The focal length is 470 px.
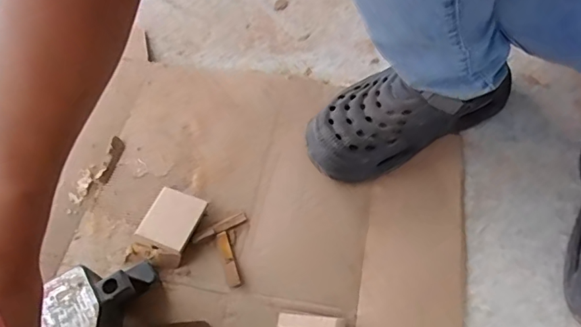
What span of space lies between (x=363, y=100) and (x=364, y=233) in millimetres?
166

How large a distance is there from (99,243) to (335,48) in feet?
1.451

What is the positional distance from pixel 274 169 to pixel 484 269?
0.909 ft

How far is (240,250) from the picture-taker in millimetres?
559

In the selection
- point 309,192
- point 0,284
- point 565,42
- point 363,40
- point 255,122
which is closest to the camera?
point 0,284

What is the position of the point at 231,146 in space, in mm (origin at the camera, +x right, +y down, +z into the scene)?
(-80, -23, 639)

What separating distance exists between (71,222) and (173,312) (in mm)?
185

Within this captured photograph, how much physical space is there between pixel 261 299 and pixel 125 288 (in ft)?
0.484

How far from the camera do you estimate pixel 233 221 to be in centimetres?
57.7

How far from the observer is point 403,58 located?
48.6 centimetres

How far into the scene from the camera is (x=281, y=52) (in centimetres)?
74.7

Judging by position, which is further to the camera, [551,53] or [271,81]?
[271,81]

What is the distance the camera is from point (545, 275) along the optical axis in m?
0.523

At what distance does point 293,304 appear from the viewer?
1.723ft

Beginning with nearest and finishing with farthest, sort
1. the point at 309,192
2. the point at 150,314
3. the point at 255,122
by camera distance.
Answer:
the point at 150,314 → the point at 309,192 → the point at 255,122

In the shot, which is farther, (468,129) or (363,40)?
(363,40)

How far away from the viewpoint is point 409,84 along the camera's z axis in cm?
53.9

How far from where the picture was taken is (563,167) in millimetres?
587

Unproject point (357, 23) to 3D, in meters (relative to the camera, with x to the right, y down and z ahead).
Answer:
(0.107, -0.226, 0.760)

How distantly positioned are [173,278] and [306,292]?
6.11 inches

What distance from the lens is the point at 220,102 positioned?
26.93 inches

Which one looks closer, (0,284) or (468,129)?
(0,284)

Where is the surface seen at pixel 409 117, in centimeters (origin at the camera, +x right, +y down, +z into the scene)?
(14.1, -5.4, 56.3)
